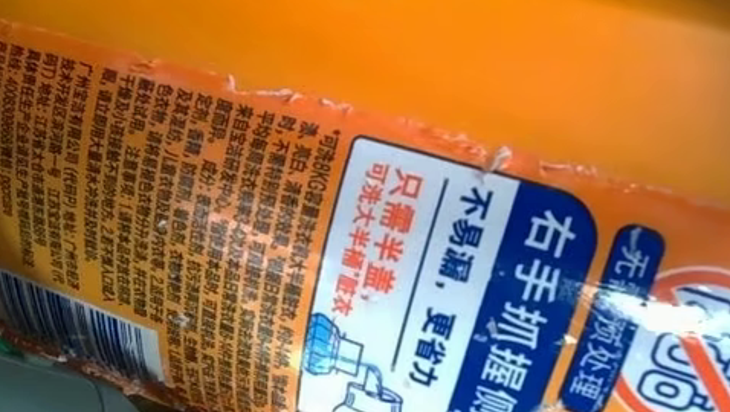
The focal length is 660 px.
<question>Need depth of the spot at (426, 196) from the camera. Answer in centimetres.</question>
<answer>8.0cm</answer>
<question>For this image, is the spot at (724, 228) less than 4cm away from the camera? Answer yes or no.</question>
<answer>no</answer>
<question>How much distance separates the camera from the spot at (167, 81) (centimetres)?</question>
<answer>8.6cm</answer>
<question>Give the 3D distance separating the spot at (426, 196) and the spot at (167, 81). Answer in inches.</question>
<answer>1.5in</answer>
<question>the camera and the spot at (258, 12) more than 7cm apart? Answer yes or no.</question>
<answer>yes</answer>
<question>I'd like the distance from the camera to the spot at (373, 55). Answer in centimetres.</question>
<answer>8.6cm</answer>
